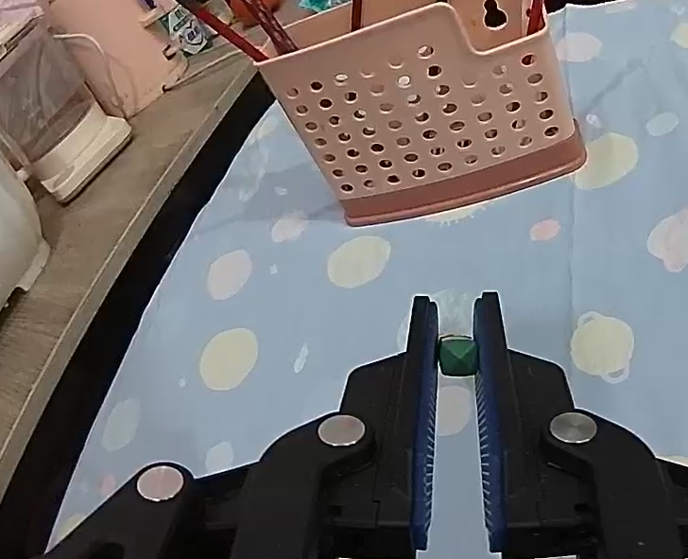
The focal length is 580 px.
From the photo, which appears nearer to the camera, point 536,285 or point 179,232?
point 536,285

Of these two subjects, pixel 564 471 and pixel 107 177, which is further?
pixel 107 177

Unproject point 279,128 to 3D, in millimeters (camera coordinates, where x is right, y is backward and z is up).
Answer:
(-71, -602, 156)

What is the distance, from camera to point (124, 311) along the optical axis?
0.534 m

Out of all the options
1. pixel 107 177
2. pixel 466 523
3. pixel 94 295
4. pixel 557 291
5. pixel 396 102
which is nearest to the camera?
pixel 466 523

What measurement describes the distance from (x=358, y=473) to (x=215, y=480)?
0.070 feet

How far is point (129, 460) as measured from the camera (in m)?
0.401

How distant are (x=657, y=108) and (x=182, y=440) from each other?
16.04 inches

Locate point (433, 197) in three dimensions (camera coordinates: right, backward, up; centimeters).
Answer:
(6.2, -40.4, 5.7)

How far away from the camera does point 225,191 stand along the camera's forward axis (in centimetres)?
57.6

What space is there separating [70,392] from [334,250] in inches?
10.84

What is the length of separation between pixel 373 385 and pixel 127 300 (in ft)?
1.601

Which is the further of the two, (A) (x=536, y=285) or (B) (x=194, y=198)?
(B) (x=194, y=198)

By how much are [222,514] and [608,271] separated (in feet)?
0.921

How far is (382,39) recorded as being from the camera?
0.320 m

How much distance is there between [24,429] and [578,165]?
1.570ft

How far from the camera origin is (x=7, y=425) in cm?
43.0

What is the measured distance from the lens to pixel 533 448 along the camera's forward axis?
0.079m

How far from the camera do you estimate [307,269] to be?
433mm

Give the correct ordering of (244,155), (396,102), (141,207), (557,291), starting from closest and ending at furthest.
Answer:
(557,291) → (396,102) → (141,207) → (244,155)

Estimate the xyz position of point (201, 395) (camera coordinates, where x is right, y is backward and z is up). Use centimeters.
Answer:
(-10.2, -40.5, -8.4)

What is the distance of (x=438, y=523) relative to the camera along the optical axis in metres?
0.268

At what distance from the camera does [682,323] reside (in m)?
0.260
